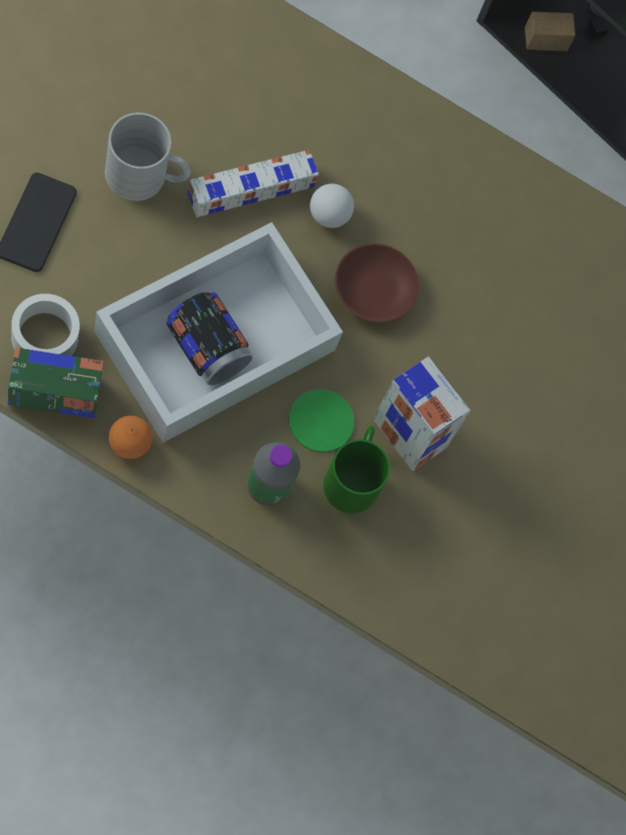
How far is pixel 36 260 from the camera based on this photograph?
3.14 metres

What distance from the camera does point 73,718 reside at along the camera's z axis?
11.874ft

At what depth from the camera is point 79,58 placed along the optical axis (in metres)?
3.27

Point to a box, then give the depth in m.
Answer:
(421, 413), 2.976 m

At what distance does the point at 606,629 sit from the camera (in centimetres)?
308.6

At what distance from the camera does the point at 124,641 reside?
3.68 meters

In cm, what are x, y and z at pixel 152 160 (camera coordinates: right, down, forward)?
(-24.6, -39.2, 322.9)

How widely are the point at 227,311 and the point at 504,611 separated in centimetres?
59.6

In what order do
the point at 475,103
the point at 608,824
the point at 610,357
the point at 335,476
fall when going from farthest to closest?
1. the point at 475,103
2. the point at 608,824
3. the point at 610,357
4. the point at 335,476

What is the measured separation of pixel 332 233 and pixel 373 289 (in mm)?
110

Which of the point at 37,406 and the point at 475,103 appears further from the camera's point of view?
the point at 475,103

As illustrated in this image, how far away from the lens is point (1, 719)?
3601mm

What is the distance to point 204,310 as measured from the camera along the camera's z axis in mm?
3066

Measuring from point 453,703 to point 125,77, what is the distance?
4.086ft

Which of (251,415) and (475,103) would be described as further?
(475,103)

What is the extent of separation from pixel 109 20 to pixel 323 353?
25.19 inches

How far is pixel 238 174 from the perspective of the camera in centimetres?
319.4

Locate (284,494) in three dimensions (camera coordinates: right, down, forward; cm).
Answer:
(-4.2, 11.1, 303.5)
